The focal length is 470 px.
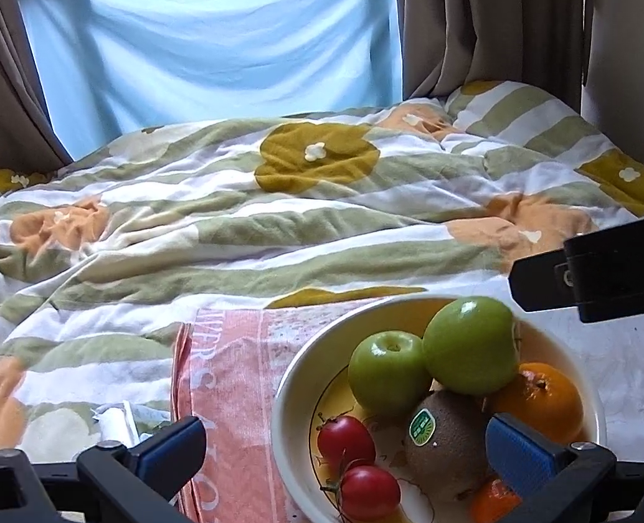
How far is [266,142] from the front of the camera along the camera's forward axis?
103.0cm

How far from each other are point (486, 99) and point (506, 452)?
3.938 feet

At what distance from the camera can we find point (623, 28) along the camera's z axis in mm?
1040

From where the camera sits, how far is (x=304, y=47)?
54.47 inches

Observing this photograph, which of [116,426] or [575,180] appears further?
[575,180]

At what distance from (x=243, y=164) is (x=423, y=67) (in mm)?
654

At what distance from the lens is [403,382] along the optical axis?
0.836 ft

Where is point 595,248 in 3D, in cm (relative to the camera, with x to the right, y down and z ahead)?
(6.1, -0.4, 9.2)

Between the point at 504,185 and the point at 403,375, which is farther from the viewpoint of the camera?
the point at 504,185

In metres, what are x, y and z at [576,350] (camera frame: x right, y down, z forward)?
(0.195, 0.064, 0.314)

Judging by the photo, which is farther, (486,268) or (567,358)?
(486,268)

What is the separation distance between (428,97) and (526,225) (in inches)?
27.54

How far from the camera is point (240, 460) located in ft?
0.89

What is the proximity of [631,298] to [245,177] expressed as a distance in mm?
922

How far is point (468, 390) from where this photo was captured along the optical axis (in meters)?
0.23

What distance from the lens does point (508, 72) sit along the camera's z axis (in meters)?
1.21

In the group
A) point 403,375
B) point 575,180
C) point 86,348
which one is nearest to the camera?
point 403,375

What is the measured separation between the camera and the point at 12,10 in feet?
3.30

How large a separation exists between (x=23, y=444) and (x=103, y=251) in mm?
398

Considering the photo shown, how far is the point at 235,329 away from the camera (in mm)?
389

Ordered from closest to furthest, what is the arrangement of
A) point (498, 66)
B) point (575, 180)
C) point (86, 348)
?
point (86, 348)
point (575, 180)
point (498, 66)

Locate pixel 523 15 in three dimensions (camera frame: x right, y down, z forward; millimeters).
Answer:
(597, -776, 1186)

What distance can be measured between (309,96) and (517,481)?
1.49 m
